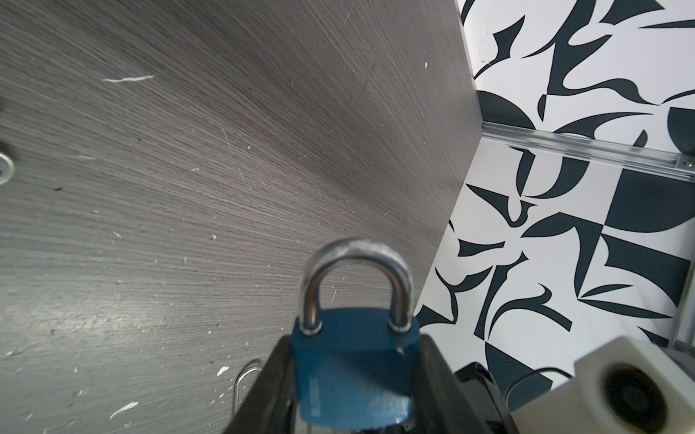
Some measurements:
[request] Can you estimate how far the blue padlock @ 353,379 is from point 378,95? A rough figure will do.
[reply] 31 centimeters or so.
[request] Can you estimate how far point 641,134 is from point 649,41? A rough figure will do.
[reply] 25 centimeters or so.
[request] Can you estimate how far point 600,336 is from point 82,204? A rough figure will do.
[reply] 81 centimeters or so.
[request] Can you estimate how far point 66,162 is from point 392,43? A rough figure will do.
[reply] 31 centimeters or so.
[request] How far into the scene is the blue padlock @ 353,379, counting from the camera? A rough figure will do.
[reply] It's 8 centimeters away.
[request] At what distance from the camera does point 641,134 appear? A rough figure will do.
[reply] I'd say 56 centimeters.
